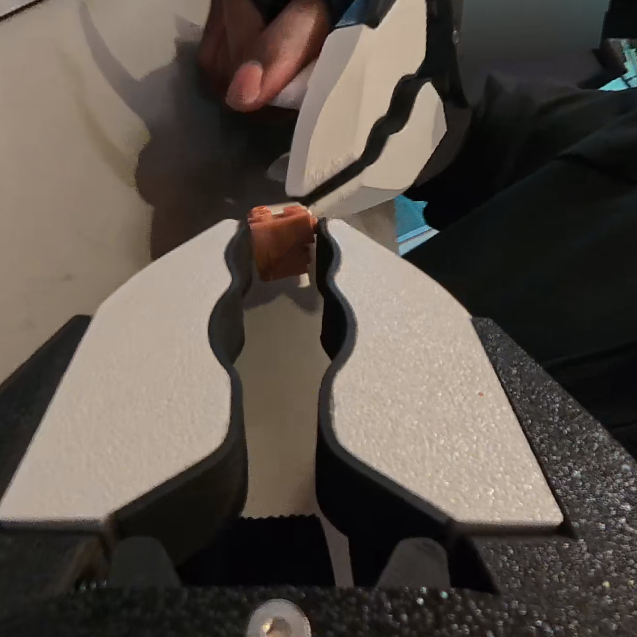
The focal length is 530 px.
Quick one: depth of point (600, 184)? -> Roughly 34.3 cm from the viewpoint.
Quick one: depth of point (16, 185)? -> Roughly 14.1 cm from the viewpoint.
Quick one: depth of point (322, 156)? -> Roughly 15.3 cm from the viewpoint.
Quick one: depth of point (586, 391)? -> Roughly 28.2 cm from the viewpoint.
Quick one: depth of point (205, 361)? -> Roughly 8.4 cm from the viewpoint.
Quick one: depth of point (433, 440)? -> Roughly 7.5 cm from the viewpoint.
